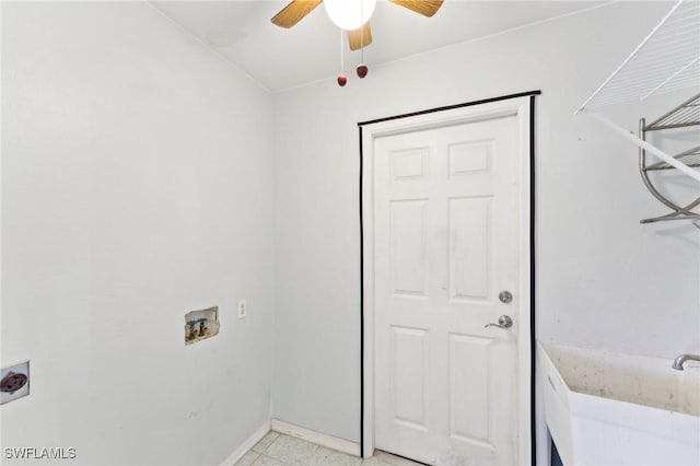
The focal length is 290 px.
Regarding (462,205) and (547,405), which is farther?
(462,205)

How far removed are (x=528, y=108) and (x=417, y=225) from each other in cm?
83

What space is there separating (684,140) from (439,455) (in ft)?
6.54

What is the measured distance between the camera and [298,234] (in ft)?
6.79

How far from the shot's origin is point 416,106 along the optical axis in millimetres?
1742

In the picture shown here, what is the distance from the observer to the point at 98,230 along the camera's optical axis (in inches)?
46.6

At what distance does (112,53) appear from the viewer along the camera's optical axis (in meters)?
1.23

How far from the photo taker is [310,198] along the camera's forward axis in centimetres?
204

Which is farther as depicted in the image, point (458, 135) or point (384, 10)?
point (458, 135)

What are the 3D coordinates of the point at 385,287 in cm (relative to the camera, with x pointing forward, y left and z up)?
(187, -23, -35)

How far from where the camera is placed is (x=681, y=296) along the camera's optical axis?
4.05ft

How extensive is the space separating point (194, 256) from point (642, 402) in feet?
7.28

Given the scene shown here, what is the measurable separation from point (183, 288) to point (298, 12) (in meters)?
1.40

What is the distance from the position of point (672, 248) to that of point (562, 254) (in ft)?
1.27

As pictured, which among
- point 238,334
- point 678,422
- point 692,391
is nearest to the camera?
point 678,422

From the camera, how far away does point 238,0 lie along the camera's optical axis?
133 cm

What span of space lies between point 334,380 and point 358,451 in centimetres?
44

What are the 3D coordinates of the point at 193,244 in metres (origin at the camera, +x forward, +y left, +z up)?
(1.57, 0.85, -0.06)

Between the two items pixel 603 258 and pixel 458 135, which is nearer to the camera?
pixel 603 258

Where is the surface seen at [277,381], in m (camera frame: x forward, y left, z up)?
(2.13, 0.53, -1.09)

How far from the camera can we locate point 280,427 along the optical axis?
2080 mm

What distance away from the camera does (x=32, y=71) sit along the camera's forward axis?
1.01m

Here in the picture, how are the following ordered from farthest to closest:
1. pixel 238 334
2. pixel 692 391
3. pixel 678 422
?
1. pixel 238 334
2. pixel 692 391
3. pixel 678 422
